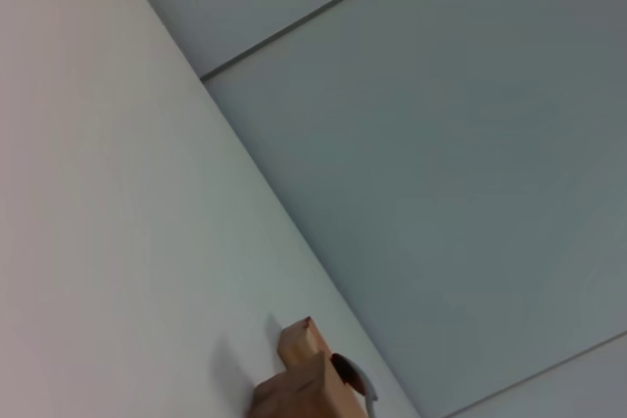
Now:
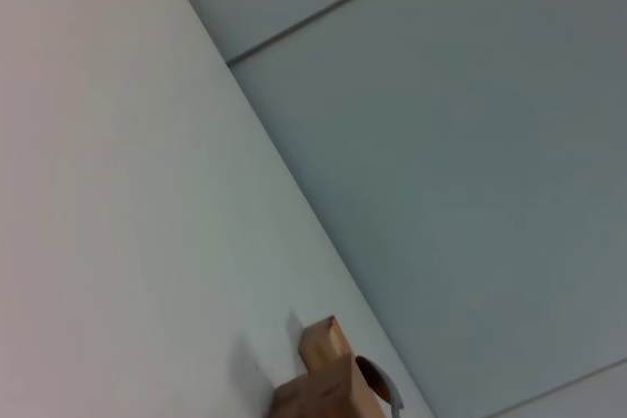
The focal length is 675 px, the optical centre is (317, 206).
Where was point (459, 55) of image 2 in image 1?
[422, 62]
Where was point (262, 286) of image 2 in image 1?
[241, 292]
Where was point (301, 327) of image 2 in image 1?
[280, 329]
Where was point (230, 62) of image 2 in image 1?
[203, 78]
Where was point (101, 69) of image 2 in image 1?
[81, 98]
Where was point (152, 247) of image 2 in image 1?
[136, 262]
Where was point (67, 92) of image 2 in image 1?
[52, 124]
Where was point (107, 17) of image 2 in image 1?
[84, 47]
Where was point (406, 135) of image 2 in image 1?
[375, 140]
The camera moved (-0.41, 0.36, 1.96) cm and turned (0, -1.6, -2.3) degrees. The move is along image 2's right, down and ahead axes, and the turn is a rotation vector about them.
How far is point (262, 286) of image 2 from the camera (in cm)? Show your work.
Same point in image 1: (241, 292)
Lens distortion: small
Corrected for the turn = (241, 292) rotated by (0, 1.6, 2.3) degrees = (257, 289)
Disparity in x = 257 - 262 = -5 px, too small to triangulate
Estimated depth: about 28.1 cm
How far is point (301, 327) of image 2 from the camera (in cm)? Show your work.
Same point in image 1: (280, 329)
Lens distortion: small
Corrected for the turn = (280, 329) rotated by (0, 1.6, 2.3) degrees = (294, 328)
Disparity in x = 294 - 301 = -7 px, too small to triangulate
Estimated depth: about 31.0 cm
